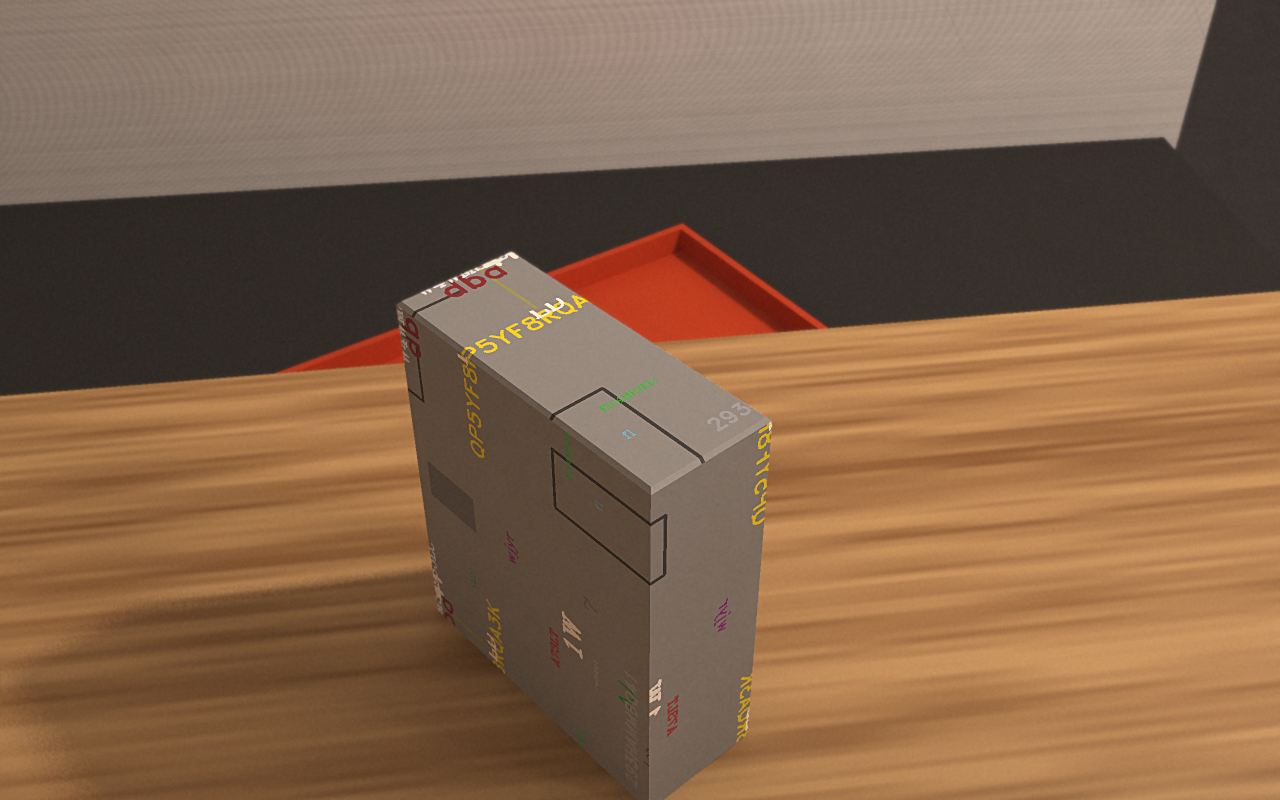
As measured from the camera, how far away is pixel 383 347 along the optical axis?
2.577 feet

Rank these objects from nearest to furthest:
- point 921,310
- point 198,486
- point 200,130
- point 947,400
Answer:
point 198,486 < point 947,400 < point 921,310 < point 200,130

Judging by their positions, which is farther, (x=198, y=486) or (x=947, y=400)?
(x=947, y=400)

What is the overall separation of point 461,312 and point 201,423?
14.3 centimetres

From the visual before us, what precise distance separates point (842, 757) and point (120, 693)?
0.16 meters

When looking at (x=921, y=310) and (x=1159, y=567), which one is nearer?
(x=1159, y=567)

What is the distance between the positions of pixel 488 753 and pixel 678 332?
548 millimetres

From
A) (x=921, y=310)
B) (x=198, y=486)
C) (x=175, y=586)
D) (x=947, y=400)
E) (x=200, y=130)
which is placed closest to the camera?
(x=175, y=586)

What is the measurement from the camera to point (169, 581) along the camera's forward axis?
12.68 inches

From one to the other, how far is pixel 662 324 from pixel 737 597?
57.5 cm

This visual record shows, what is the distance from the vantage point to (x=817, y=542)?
0.33 meters

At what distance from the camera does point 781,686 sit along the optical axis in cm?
29.7

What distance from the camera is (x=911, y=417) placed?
1.216ft

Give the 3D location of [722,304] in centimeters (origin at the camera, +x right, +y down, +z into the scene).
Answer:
(5.2, -6.0, 84.0)

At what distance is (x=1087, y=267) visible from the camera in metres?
0.88

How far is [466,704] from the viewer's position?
293mm

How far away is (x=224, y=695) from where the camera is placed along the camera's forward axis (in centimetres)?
29.5

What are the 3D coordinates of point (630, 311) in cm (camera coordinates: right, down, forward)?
(-0.6, -5.5, 83.4)

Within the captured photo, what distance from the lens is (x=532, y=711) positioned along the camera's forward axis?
0.29 metres

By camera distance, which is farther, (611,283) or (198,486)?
(611,283)

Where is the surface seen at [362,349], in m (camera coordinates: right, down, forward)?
(-0.161, -0.029, 0.777)

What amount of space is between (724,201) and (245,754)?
711 millimetres

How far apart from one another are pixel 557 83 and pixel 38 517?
653 mm
